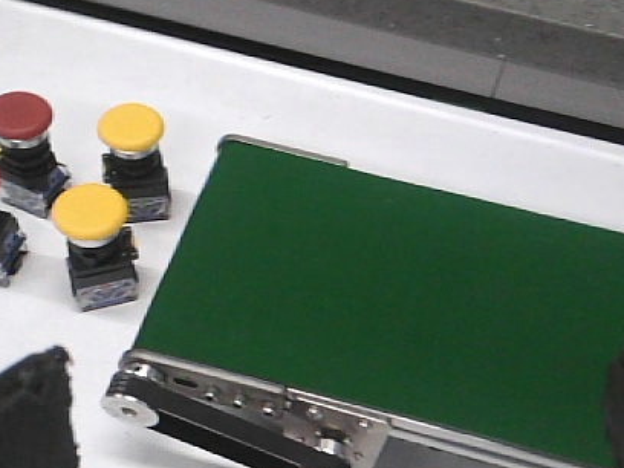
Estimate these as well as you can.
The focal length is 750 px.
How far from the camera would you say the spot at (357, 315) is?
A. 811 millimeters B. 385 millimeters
B

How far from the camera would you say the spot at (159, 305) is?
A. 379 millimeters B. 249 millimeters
A

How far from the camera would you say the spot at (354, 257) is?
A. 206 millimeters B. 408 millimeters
B

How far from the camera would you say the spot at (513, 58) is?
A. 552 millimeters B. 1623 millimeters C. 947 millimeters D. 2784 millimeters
A

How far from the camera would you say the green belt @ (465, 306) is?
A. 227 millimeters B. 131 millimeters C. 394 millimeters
C

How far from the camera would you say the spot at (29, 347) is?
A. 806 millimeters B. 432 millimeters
B

